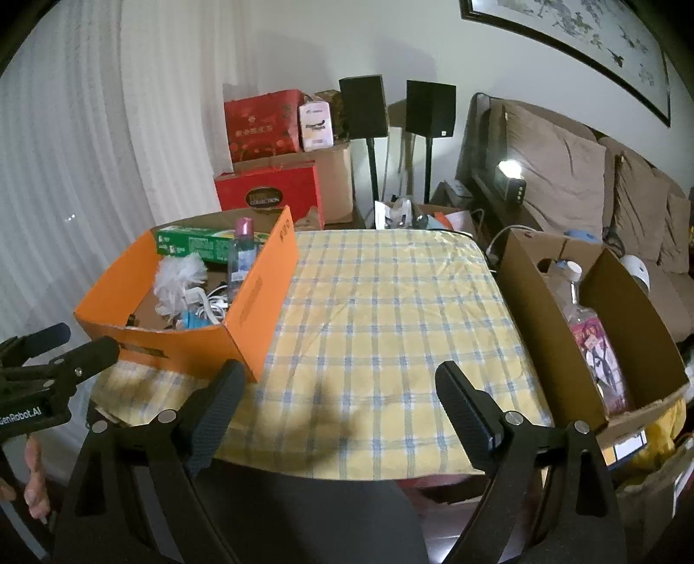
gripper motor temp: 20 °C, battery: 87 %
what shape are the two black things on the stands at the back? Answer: They're upright rectangular boxes.
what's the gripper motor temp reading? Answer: 20 °C
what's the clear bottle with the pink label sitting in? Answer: It's in the open brown cardboard box on the right.
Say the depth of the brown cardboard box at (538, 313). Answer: Estimated at 271 millimeters.
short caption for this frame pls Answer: Robot grippers facing a table in a living room
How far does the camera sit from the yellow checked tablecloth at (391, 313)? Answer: About 331 millimeters.
